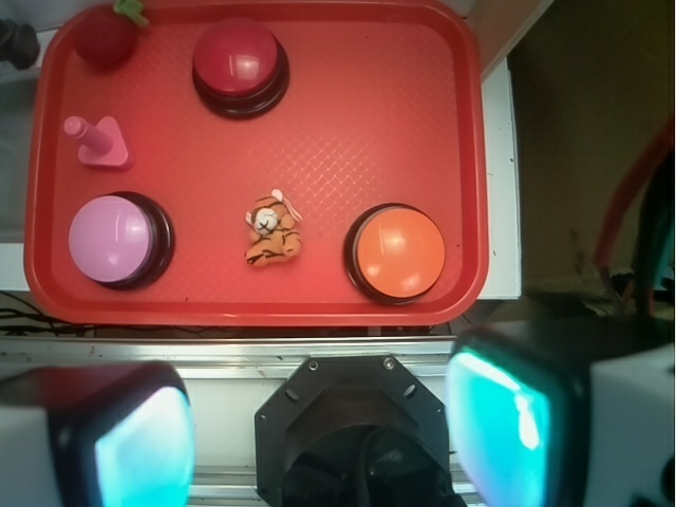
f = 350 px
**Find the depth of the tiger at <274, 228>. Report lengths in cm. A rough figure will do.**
28

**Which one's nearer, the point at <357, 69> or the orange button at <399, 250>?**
orange button at <399, 250>

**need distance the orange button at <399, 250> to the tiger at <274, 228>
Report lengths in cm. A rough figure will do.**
10

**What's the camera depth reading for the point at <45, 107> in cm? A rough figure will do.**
30

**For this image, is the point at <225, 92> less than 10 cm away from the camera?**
no

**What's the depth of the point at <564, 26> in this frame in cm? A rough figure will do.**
29

